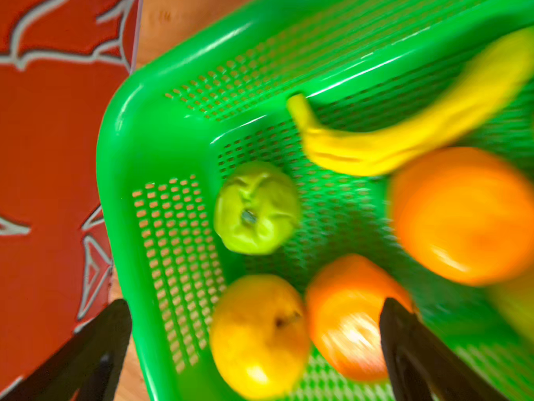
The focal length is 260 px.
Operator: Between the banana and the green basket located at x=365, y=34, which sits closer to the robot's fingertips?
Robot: The banana.
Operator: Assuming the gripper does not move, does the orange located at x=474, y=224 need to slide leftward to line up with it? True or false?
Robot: True.
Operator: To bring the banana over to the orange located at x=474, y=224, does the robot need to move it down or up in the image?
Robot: Down.
